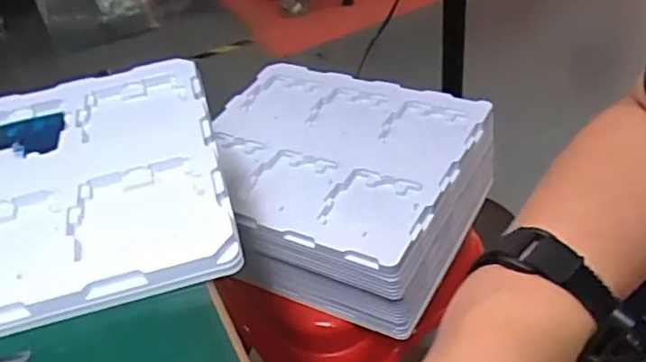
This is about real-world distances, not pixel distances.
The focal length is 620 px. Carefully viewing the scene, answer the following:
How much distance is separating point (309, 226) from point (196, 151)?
186 mm

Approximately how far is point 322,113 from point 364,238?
238mm

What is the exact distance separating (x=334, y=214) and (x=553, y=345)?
41.7cm

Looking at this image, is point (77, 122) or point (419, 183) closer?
point (77, 122)

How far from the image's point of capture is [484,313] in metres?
0.224

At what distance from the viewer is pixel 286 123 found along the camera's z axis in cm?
76.7

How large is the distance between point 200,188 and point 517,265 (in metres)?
0.256

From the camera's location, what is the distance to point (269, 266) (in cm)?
67.8

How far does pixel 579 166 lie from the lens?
0.301 m

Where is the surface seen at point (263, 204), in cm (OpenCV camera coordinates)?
(-6.4, 2.6, 65.9)

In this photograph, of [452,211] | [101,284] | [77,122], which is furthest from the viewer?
[452,211]

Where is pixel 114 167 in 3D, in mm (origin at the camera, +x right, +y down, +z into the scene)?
(-157, -10, 465)

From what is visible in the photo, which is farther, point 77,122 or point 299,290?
point 299,290

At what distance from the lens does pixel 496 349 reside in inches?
8.24

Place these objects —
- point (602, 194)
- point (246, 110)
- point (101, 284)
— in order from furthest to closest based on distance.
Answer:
point (246, 110) → point (101, 284) → point (602, 194)

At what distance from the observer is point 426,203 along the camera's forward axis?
62.2 cm

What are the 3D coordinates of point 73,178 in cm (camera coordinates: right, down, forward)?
(-18.5, -0.2, 45.6)

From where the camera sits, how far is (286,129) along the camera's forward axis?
755mm

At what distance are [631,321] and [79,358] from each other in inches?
11.19

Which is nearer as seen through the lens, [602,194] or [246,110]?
[602,194]

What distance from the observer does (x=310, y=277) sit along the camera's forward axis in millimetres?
649

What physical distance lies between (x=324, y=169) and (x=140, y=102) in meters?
0.227

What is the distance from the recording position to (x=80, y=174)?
0.460 meters
